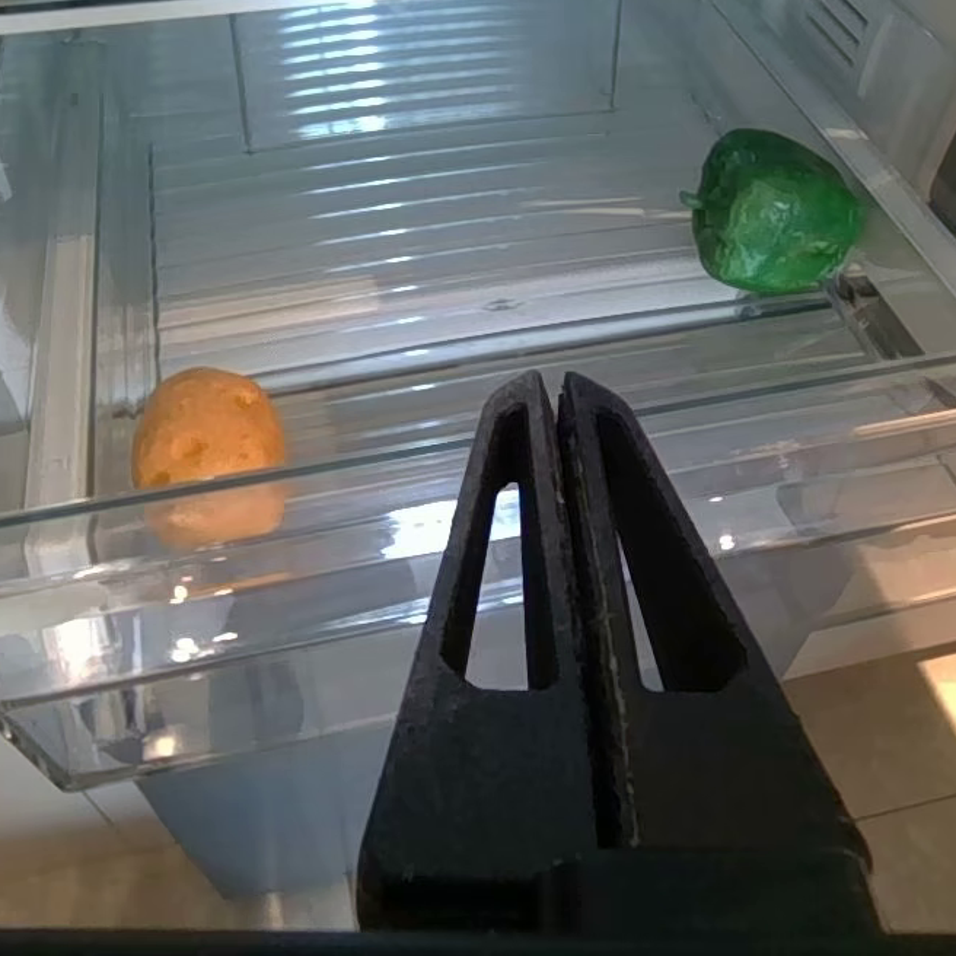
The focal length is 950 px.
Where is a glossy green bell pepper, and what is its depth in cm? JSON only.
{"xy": [774, 213], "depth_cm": 45.9}
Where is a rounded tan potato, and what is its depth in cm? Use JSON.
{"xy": [206, 435], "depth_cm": 36.2}
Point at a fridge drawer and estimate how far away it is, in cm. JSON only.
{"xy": [354, 513], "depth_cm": 26.5}
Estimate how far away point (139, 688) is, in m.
0.29
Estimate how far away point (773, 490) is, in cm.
31.3
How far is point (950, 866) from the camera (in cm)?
109.2
